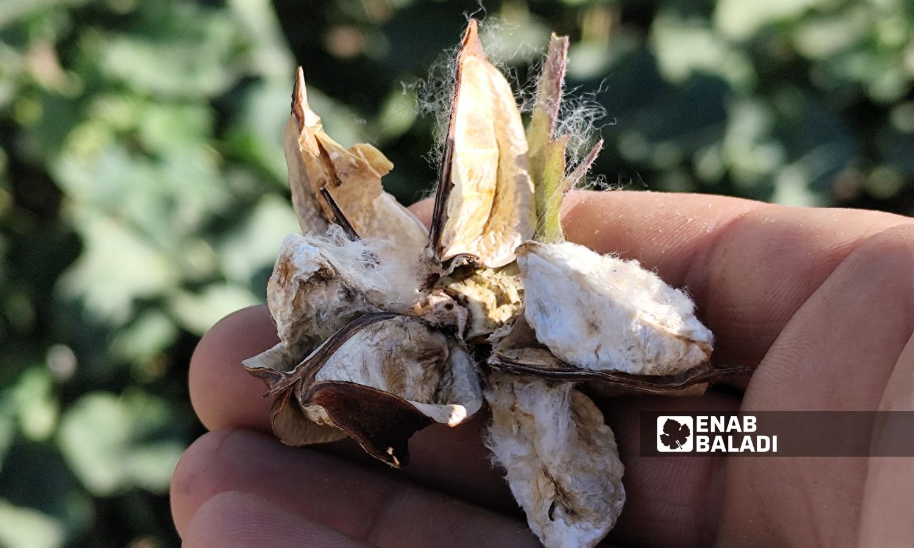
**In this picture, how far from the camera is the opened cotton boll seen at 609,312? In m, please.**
0.166 metres.

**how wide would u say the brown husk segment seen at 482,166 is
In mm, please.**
The brown husk segment seen at 482,166: about 13 millimetres.

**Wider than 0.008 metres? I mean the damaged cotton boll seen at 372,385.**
yes

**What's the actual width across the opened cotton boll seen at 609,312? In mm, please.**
Just about 16 millimetres.

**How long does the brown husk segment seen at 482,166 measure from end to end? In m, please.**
Around 0.036 metres, longest side.

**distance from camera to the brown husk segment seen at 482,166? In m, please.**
It's roughly 0.182 metres from the lens.

